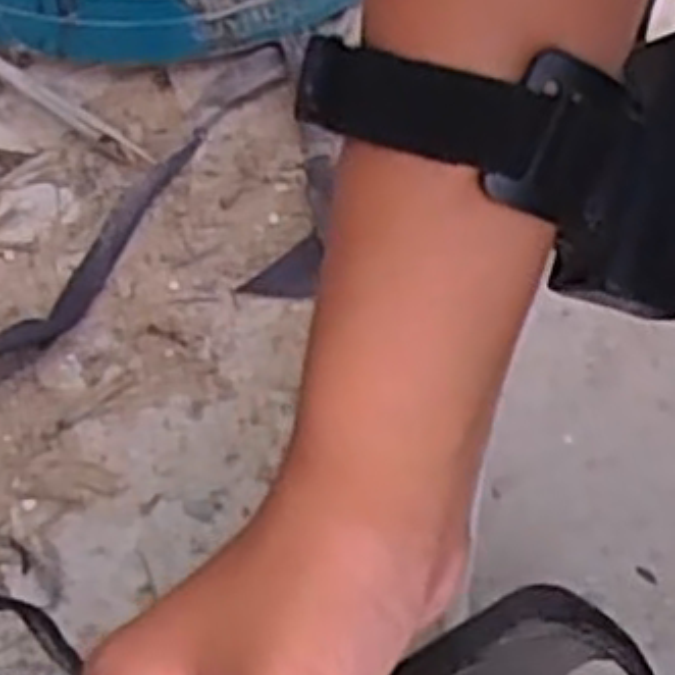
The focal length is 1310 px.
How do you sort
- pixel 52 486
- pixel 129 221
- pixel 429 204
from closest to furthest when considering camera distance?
pixel 429 204 → pixel 52 486 → pixel 129 221

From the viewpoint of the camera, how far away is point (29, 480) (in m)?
0.485

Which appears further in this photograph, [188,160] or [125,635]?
[188,160]

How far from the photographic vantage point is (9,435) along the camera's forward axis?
19.32 inches

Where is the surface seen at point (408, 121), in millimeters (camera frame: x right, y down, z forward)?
(16, -49, 294)

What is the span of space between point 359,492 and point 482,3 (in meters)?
0.111

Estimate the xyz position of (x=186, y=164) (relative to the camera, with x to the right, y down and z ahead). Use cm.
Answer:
(-6.6, -7.5, 56.1)

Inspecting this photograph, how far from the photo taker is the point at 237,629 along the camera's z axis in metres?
0.297

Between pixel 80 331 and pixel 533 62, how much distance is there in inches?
10.91

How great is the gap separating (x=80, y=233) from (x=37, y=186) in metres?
0.032

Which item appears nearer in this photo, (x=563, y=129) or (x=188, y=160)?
(x=563, y=129)

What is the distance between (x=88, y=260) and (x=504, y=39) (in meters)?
0.285

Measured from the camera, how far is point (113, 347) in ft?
1.695

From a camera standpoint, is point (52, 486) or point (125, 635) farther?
point (52, 486)

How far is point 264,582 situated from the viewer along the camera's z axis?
11.77 inches

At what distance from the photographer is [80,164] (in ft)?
1.839

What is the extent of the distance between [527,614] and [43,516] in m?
0.179

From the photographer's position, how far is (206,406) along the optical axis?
50.6cm

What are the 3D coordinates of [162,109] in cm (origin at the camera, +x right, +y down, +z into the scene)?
(-7.9, -10.3, 57.7)

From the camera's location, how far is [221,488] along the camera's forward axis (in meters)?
0.493

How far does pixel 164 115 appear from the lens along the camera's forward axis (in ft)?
1.889

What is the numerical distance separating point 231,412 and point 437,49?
0.805ft

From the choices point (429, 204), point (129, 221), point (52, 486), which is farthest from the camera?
point (129, 221)
